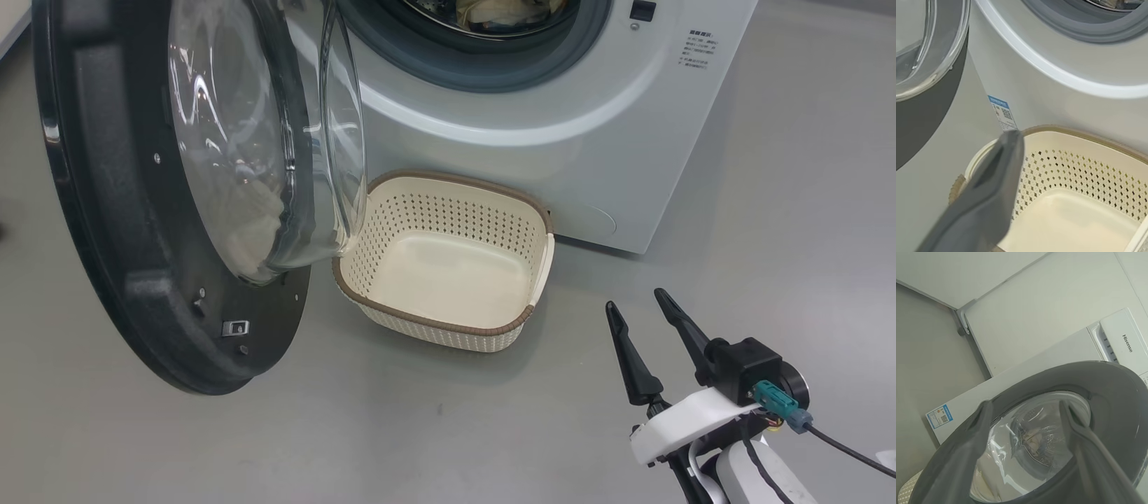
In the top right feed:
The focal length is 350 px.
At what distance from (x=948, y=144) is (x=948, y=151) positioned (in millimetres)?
22

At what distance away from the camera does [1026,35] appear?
0.551 meters

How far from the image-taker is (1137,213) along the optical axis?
0.530 meters

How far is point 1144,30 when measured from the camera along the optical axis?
1.375ft

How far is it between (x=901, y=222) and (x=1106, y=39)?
525 mm

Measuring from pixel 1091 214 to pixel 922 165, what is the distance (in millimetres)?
437

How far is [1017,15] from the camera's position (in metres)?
0.547

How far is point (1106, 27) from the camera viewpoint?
450 millimetres

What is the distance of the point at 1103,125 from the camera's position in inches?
20.79

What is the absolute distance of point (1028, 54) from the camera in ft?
1.807

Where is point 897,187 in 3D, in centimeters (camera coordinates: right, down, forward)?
(-27.0, 13.6, 81.8)

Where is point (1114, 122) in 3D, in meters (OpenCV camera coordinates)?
(0.136, -0.005, 0.509)

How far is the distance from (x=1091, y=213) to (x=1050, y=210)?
80 millimetres

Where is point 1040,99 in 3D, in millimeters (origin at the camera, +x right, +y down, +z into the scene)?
(31, -44, 596)

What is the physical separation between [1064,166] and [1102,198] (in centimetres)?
8.8

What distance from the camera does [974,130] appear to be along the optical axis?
0.919 metres

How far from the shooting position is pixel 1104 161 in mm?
542
